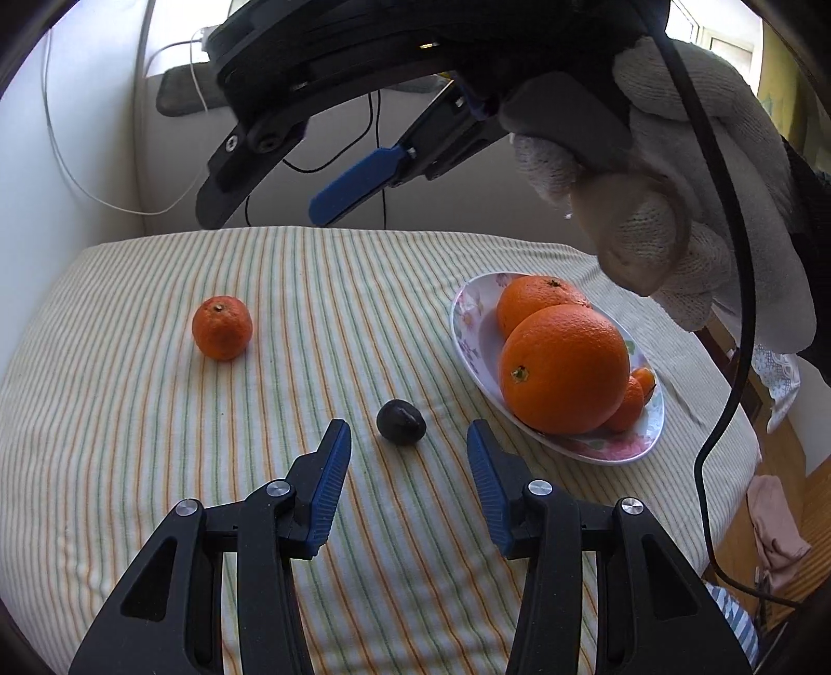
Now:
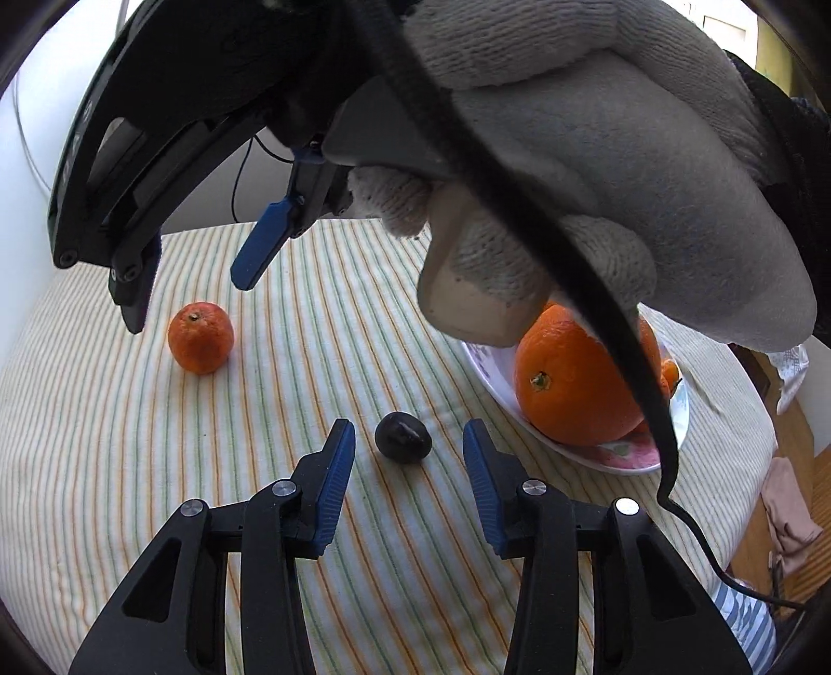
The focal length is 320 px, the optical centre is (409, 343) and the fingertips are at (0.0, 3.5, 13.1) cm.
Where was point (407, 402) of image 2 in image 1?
[405, 394]
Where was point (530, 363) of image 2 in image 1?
[511, 358]
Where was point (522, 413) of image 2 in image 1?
[506, 405]
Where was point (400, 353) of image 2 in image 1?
[400, 351]
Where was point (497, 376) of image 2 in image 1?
[485, 373]
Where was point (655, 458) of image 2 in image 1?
[628, 453]
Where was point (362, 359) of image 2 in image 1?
[367, 354]
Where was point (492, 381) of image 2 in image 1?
[481, 378]
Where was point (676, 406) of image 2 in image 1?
[651, 411]
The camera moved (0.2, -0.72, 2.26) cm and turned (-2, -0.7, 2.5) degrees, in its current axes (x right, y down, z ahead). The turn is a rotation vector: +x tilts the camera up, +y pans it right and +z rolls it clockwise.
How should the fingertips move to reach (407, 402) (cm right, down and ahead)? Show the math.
In image 1: (405, 394)
Lens distortion: small
Corrected for the turn = (405, 394) rotated by (2, 0.7, -2.5) degrees = (411, 383)
Shift in y = 383 - 402 = -19 px
Pixels from centre = 383 - 343 = 40 px
Depth = (focal length * move down - pixels from centre * move ahead) / shift = (320 * (-0.72) - 40 * 2.26) / (-19) = (-230.4 - 90.4) / (-19) = -320.8 / (-19) = 16.9 cm
Right of the camera = (x - centre x) * depth / focal length = (407 - 409) * 16.9 / 320 = -0.1 cm
Down from the camera = (y - centre y) * depth / focal length = (402 - 343) * 16.9 / 320 = 3.1 cm
Offset = (right, down, depth) - fingertips = (-0.1, 3.1, 16.9) - (0.0, 3.5, 13.1) = (-0.1, -0.4, 3.8) cm
Between the fingers? no
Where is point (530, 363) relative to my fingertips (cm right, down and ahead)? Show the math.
In image 1: (511, 358)
Lens distortion: small
Corrected for the turn = (511, 358) rotated by (2, 0.7, -2.5) degrees = (516, 342)
Shift in y = 342 - 363 = -21 px
Pixels from centre = 342 - 343 = -1 px
Depth = (focal length * move down - pixels from centre * move ahead) / shift = (320 * (-0.72) - (-1) * 2.26) / (-21) = (-230.4 - (-2.26)) / (-21) = -228.14 / (-21) = 10.9 cm
Right of the camera ≈ 4.3 cm
Down from the camera ≈ 0.7 cm
Offset = (right, down, depth) - fingertips = (4.3, 0.7, 10.9) - (0.0, 3.5, 13.1) = (4.3, -2.8, -2.2) cm
Between the fingers? no
